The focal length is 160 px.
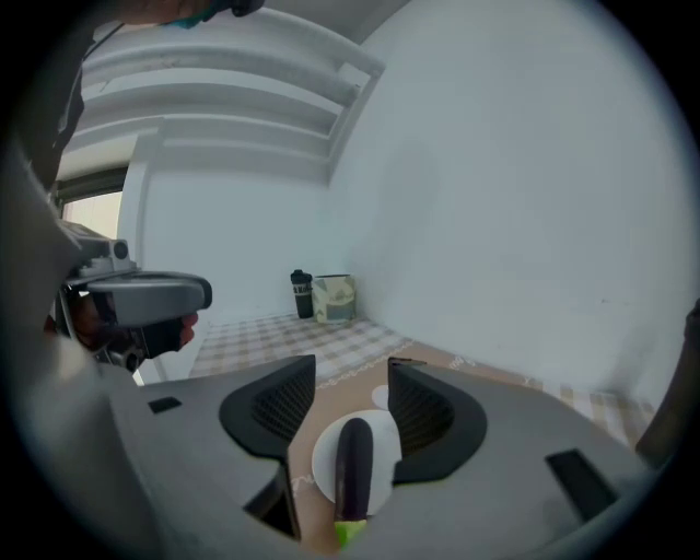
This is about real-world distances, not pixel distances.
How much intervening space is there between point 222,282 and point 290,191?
52.8 cm

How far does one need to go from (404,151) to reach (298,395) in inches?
23.64

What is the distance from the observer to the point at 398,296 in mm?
522

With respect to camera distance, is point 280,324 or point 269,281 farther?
point 269,281

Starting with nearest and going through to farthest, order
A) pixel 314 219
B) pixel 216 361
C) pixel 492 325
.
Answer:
pixel 492 325
pixel 216 361
pixel 314 219

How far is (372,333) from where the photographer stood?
54.2cm

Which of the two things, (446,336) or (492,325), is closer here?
(492,325)

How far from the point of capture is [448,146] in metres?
0.310

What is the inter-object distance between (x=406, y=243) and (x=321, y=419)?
472 mm

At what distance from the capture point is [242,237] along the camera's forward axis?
0.638m

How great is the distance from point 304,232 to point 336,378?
671 millimetres

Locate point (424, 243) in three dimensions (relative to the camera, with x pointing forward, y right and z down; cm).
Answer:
(42.2, 20.1, -9.7)

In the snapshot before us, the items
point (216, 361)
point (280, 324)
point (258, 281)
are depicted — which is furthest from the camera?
point (258, 281)

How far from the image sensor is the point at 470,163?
0.282 m

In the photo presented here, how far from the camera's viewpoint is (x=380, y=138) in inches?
19.06

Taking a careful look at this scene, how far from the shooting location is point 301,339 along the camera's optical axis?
50.3cm

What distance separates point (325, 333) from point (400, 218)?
1.480 ft

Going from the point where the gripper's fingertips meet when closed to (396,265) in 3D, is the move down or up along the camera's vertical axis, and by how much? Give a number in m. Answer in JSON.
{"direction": "up", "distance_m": 0.096}

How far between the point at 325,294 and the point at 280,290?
0.268m

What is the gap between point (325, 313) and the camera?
2.073ft

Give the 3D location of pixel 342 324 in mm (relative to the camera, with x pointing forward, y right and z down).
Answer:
(625, -32, 177)

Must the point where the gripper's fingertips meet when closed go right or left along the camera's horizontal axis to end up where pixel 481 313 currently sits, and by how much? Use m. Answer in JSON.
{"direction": "right", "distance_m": 0.308}

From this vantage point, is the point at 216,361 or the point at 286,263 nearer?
the point at 216,361

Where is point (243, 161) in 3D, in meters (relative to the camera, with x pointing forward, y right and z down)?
(0.592, -0.504, -0.550)

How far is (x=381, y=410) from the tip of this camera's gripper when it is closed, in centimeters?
20.2

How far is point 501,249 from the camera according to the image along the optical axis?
0.885ft

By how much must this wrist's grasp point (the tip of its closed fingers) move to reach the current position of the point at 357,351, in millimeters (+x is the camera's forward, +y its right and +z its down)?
(327, 24, 149)
